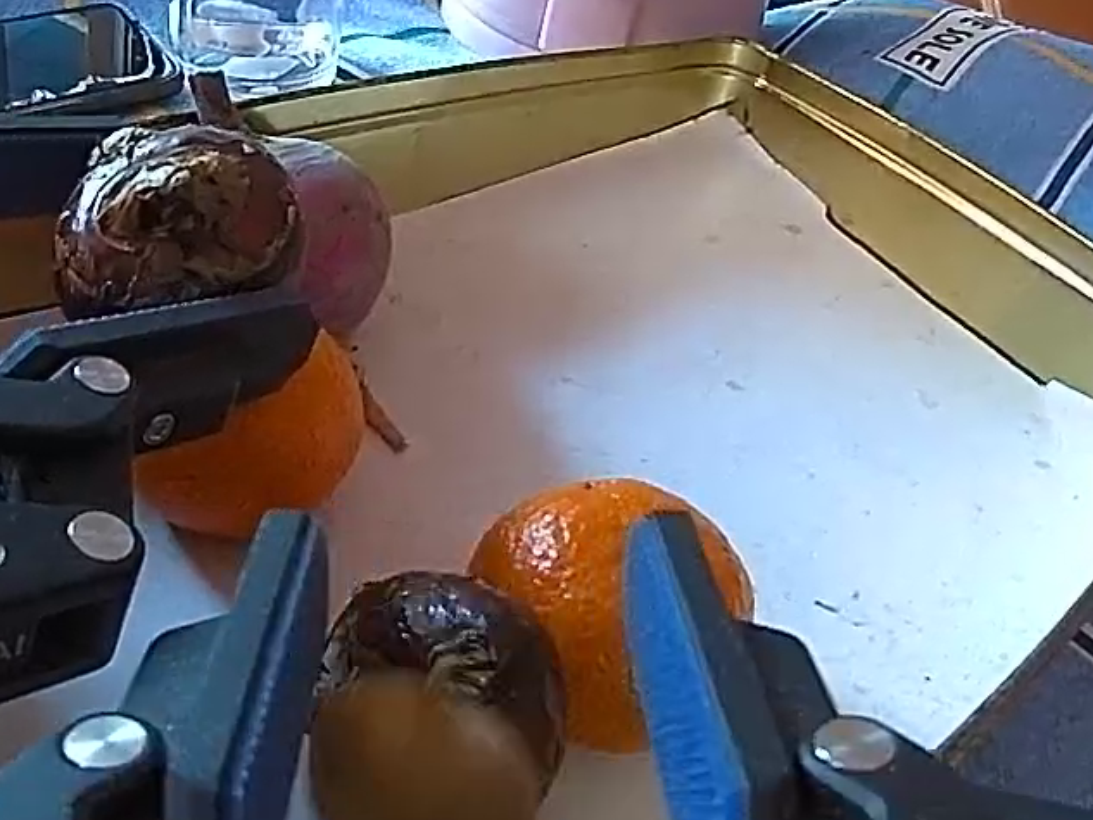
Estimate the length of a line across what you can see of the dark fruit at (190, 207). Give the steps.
Real size: about 3.9 cm
Endpoints: (56, 230), (291, 191)
Apparent size = sqrt((291 - 56)^2 + (230 - 191)^2) = 238 px
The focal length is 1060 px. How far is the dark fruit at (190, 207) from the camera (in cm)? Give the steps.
Depth = focal length * real size / apparent size = 1060 * 3.9 / 238 = 17.4 cm
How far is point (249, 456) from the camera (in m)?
0.176
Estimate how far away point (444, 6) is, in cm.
45.2
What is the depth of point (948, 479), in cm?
23.7
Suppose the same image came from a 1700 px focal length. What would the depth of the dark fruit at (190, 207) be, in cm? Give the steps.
Depth = focal length * real size / apparent size = 1700 * 3.9 / 238 = 27.9 cm
